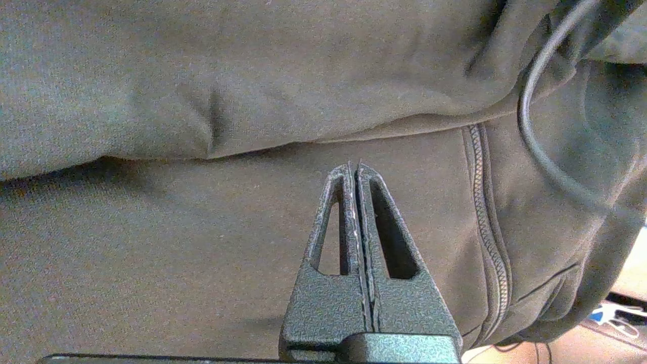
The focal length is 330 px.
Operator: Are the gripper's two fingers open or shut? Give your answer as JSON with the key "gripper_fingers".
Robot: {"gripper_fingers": "shut"}
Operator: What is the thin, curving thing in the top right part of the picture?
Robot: a grey cable
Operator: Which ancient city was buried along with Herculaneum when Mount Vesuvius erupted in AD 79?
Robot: Pompeii was buried along with Herculaneum by that eruption.
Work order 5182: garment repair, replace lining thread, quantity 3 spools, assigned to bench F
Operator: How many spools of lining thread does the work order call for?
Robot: The work order calls for 3 spools of lining thread.
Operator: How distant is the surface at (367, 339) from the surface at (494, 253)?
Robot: 191 mm
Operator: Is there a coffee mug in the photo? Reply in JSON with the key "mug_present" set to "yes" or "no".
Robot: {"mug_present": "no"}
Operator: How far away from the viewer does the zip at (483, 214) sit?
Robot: 221 mm
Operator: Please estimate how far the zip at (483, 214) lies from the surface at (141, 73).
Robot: 211 mm
